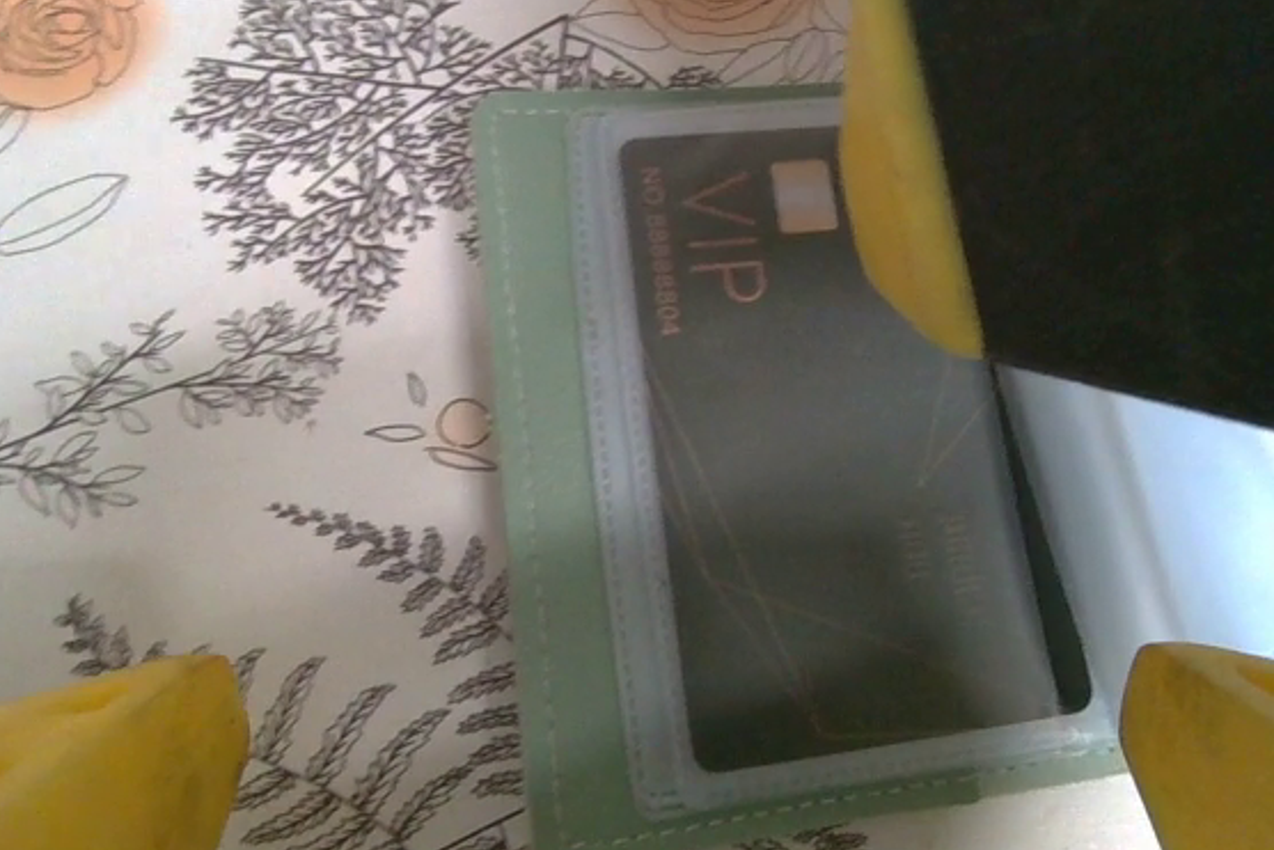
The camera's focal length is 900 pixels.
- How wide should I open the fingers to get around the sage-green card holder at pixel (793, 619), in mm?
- roughly 71mm
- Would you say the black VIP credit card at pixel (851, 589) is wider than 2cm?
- yep
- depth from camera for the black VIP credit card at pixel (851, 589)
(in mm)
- About 117mm from the camera.
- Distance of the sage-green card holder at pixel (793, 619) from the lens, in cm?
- Depth: 11.6cm.
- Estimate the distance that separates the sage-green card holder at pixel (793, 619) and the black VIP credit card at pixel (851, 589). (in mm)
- Best guess: 9mm.
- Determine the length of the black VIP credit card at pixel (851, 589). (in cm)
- About 8.5cm.
